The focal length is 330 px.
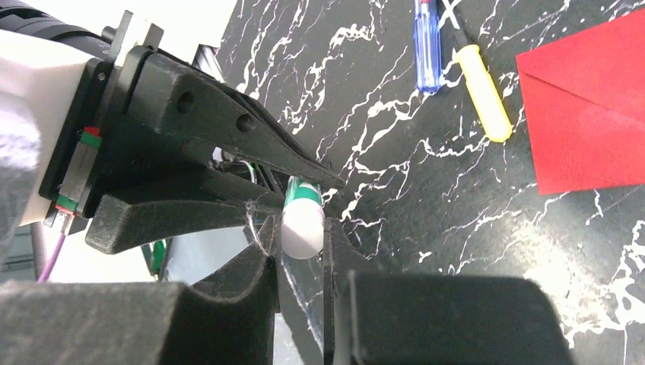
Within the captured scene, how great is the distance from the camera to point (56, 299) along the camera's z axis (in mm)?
32

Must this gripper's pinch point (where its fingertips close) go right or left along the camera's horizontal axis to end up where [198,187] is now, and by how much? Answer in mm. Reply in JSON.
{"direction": "left", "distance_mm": 50}

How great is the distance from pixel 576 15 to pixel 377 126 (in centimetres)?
18.2

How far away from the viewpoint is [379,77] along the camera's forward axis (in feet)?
1.152

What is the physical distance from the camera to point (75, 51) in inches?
3.97

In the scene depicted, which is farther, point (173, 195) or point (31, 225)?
point (31, 225)

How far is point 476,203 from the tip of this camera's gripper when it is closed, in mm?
195

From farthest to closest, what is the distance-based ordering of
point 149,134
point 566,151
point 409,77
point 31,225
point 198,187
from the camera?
point 31,225 > point 409,77 > point 566,151 > point 198,187 > point 149,134

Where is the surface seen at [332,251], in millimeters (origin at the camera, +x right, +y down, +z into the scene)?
(3, 20, 100)

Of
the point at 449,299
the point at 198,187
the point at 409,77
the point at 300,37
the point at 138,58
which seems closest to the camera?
the point at 449,299

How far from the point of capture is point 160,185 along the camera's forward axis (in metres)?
0.135

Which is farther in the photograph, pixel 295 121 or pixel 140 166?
pixel 295 121

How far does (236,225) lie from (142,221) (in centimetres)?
5.1

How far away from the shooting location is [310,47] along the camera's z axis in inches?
16.72

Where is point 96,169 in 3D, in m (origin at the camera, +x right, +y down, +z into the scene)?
(-0.074, -0.005, 0.106)

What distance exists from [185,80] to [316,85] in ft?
1.092

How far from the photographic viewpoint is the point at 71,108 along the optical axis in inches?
3.99

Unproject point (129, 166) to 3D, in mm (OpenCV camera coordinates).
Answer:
(-70, -7, 119)

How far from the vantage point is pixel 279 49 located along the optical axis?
0.471 m

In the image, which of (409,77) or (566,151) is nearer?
(566,151)

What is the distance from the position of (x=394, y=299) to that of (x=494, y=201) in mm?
277

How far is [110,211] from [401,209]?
0.275 meters

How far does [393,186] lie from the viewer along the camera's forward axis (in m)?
0.344

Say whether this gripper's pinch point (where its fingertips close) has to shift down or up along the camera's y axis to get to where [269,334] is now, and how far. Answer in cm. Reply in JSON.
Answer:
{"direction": "down", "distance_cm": 1.7}

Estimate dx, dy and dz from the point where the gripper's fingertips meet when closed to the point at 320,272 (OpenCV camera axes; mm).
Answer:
(5, 96, 282)

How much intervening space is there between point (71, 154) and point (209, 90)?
49 millimetres

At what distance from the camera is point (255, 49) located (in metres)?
0.513
